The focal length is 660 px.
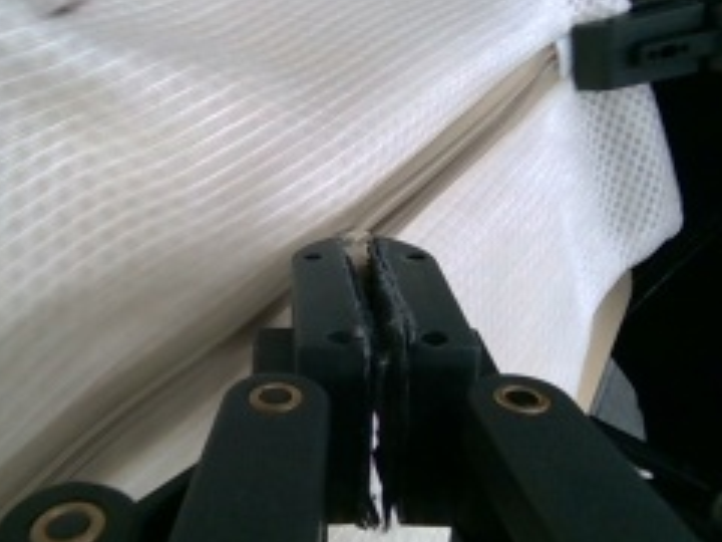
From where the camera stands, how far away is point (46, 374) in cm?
8.6

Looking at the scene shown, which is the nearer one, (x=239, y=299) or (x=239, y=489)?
(x=239, y=489)

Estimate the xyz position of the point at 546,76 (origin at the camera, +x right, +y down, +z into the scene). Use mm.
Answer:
(62, -66, 225)

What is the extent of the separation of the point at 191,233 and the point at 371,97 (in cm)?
7.5

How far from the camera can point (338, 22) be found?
170 mm

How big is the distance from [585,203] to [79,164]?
187mm

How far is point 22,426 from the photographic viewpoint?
82 mm

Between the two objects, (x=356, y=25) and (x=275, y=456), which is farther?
(x=356, y=25)

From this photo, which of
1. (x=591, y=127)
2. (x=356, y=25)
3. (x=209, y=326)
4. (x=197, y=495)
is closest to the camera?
(x=197, y=495)

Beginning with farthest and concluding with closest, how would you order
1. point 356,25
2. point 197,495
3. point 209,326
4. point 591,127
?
point 591,127 → point 356,25 → point 209,326 → point 197,495

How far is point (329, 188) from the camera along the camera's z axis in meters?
0.139

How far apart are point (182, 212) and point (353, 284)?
3.1cm

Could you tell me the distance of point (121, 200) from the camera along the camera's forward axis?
9.7 centimetres

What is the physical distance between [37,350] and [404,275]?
5.2cm

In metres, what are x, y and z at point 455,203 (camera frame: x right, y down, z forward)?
(0.025, -0.018, 0.179)

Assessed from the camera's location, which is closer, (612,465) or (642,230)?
(612,465)

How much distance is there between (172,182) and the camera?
106mm

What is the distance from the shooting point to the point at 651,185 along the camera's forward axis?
0.255 m

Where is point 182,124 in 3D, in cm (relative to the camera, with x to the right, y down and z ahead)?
(-3.1, -2.5, 11.1)

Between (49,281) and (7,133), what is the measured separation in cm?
2.9

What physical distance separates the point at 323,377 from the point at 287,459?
0.064 ft

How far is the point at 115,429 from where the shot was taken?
0.091m

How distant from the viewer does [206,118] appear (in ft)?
0.379
